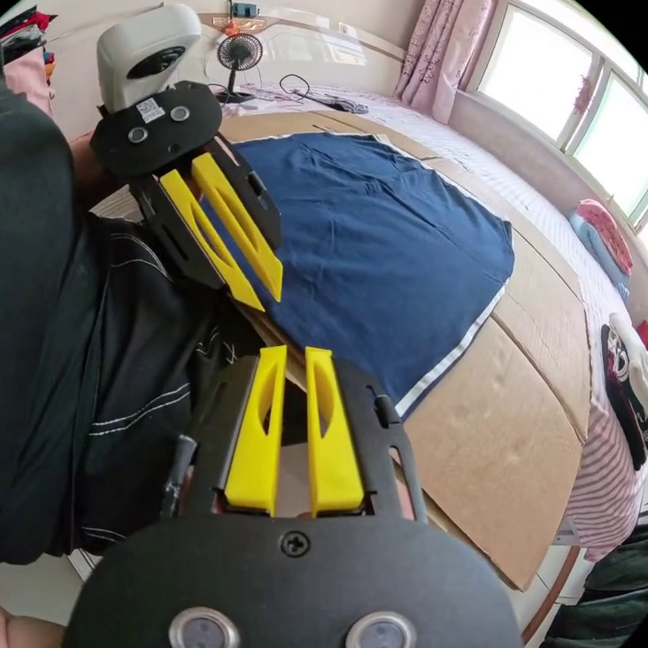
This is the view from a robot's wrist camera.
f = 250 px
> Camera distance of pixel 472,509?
23.3 cm
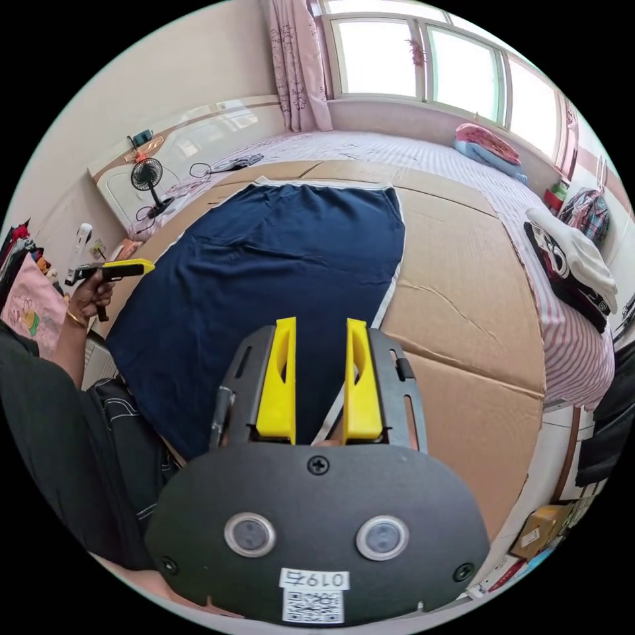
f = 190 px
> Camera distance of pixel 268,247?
41.4 cm
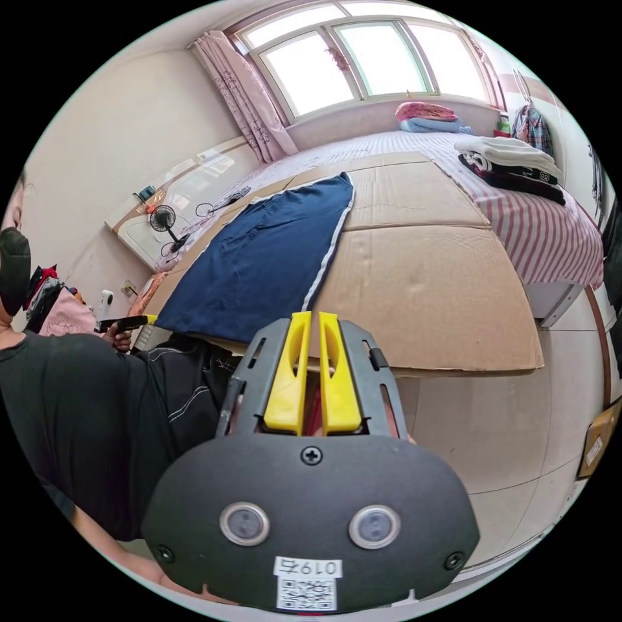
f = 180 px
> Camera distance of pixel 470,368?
18.7 cm
